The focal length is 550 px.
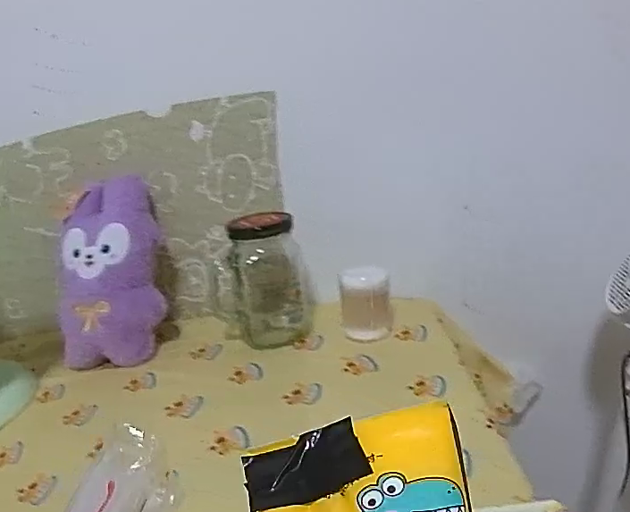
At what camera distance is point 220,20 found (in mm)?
610

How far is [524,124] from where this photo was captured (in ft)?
2.15

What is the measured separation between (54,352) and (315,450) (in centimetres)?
64.4

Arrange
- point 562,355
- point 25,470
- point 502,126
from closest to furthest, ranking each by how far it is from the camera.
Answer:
point 25,470 < point 502,126 < point 562,355

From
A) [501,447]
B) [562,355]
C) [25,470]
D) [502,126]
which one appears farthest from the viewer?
[562,355]

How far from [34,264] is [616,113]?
0.80m

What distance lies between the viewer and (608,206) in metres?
0.69

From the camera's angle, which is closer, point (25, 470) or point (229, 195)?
point (25, 470)

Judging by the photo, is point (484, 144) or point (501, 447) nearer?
point (501, 447)

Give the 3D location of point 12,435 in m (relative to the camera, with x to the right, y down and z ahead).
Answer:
(-0.318, 0.163, 0.486)

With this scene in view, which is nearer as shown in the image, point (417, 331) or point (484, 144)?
point (417, 331)

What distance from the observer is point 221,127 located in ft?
2.13

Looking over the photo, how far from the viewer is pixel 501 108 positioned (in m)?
0.65

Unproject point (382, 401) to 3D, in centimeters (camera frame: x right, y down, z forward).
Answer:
(6.0, 12.9, 47.5)

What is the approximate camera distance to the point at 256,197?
0.68 m

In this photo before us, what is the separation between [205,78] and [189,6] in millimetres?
94

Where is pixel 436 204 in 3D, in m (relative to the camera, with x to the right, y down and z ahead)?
(0.150, -0.069, 0.683)

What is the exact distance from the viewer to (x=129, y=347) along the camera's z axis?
59.4 centimetres

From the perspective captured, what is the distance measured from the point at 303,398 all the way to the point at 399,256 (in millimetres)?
273

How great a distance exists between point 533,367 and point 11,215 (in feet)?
2.51

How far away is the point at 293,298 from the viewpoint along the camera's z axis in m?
0.59

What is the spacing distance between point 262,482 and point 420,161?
59.5cm

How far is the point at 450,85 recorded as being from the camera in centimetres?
64.1
